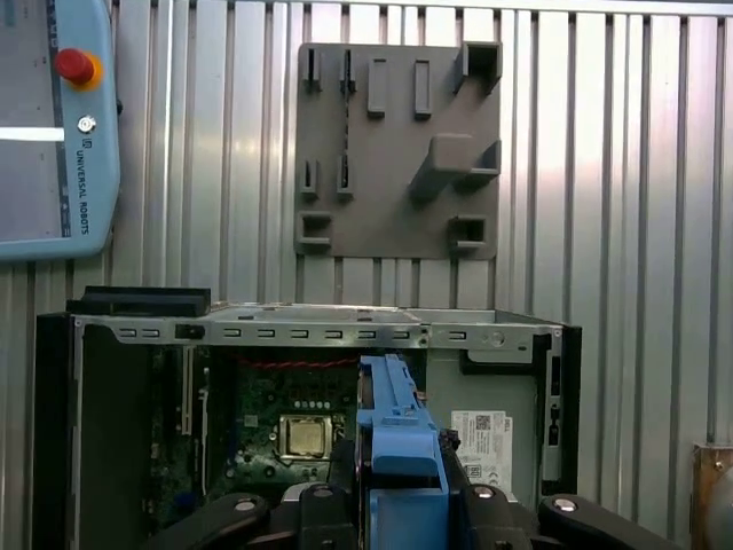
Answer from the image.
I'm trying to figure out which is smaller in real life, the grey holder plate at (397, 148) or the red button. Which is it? The red button.
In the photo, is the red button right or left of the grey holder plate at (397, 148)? Left.
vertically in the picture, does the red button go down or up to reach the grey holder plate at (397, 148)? Down.
